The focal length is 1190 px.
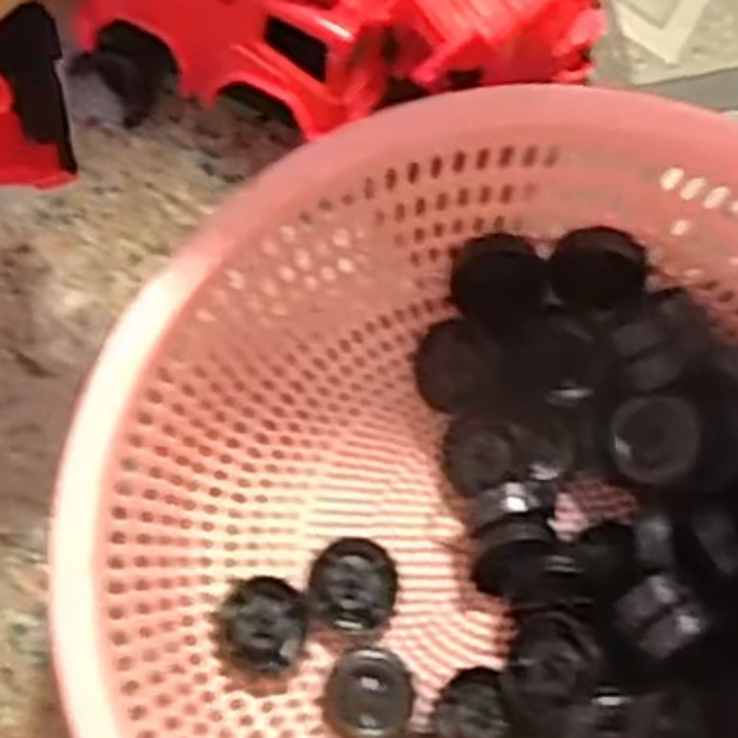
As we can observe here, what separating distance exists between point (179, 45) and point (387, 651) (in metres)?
0.322

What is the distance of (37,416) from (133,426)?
0.129 m

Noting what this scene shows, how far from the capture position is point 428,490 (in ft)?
2.020

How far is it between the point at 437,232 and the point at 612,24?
2.807 feet

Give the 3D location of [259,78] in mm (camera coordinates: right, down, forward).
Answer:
(-54, -142, 578)

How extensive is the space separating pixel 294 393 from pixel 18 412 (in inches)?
5.68

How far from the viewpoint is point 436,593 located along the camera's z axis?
607mm

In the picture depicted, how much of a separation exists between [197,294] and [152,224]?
14.6cm

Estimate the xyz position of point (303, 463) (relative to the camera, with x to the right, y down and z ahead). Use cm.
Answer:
(-3.4, 4.8, 60.7)

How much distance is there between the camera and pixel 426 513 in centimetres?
61.3

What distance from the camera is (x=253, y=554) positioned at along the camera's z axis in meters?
0.592

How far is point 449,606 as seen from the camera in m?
0.606

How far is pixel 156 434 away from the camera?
20.58 inches

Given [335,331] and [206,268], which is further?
[335,331]

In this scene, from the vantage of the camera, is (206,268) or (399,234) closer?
(206,268)

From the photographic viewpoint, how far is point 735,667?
0.543 meters

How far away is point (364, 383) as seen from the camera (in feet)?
2.031

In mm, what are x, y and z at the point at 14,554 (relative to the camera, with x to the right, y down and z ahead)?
(-182, 95, 599)

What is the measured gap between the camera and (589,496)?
0.617 m

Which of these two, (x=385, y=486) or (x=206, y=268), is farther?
(x=385, y=486)

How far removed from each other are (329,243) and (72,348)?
0.157m
